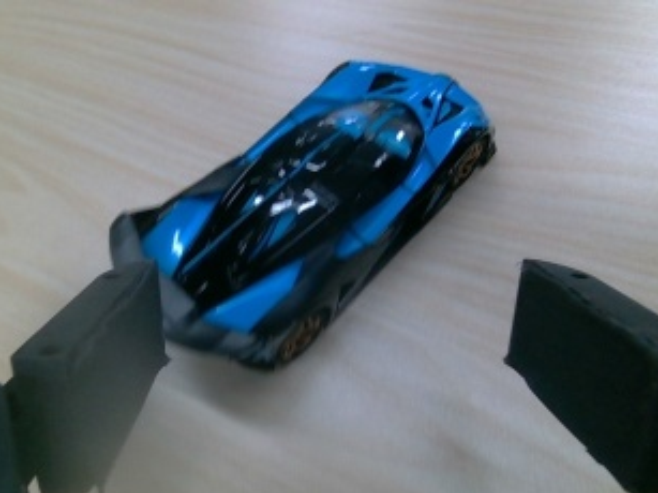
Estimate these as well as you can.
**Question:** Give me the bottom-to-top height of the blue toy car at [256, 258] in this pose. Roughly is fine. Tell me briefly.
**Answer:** I'd say 4 centimetres.

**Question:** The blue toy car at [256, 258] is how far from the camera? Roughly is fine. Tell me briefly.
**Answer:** Approximately 14 centimetres.

